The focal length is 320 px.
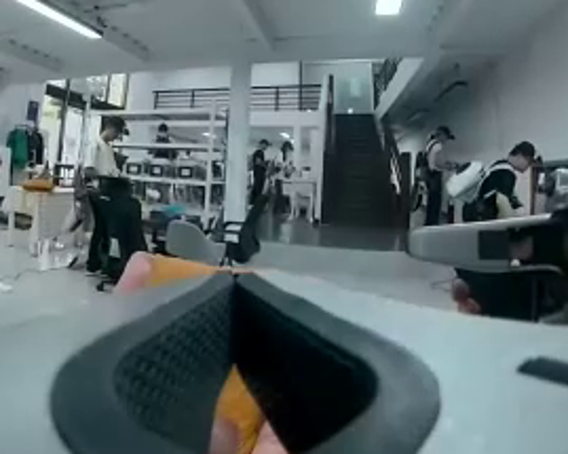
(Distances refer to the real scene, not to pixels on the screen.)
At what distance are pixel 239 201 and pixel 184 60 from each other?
2.081 meters

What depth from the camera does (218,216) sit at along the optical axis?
393.1 centimetres

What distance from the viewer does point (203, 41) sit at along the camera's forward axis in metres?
3.511

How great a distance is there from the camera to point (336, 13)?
9.409 ft

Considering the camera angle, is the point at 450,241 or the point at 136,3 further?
the point at 136,3

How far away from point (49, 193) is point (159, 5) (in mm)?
2504

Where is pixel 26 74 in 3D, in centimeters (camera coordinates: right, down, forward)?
(-409.5, -215.7, 366.3)

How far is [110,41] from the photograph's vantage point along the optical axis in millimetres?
3072

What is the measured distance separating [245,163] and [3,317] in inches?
116.72

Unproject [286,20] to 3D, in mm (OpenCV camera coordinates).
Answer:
(82, -2252, 3026)

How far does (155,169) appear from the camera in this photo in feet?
12.116

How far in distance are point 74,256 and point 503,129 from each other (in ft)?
18.814

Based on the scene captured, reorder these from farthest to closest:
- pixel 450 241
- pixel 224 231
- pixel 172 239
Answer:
pixel 224 231
pixel 172 239
pixel 450 241

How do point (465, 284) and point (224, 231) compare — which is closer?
point (465, 284)

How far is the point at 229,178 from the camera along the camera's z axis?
12.747ft

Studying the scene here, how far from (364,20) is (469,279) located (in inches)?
144.72

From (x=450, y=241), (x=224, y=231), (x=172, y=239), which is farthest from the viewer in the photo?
(x=224, y=231)

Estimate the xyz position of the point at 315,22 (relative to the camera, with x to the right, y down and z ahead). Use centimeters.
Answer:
(42.4, -224.5, 308.1)

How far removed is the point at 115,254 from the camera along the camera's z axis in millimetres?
2353

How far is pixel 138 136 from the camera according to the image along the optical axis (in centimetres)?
374.0

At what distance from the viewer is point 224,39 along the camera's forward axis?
11.433 feet

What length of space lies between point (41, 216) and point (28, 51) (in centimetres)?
263.1
